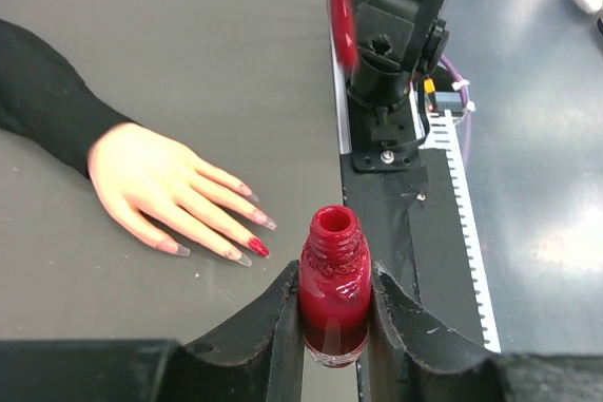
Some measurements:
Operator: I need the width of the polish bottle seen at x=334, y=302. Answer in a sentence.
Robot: A gripper closing on the polish bottle seen at x=334, y=302 needs an opening of about 1.9 cm.
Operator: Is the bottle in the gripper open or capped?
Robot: Open, with no cap on
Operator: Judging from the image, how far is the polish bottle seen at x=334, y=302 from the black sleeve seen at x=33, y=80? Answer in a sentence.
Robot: Measured point to point, the polish bottle seen at x=334, y=302 and the black sleeve seen at x=33, y=80 are 38.7 cm apart.
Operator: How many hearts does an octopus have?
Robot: An octopus has three hearts.
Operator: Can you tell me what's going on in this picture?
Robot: A black gripper holds a small bottle of red liquid above a grey surface where a fake-looking hand with long nails lies, with another piece of black robotic equipment nearby.
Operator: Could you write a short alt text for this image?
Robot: A robot gripper holding a red bottle beside a mannequin-like hand on a grey table.
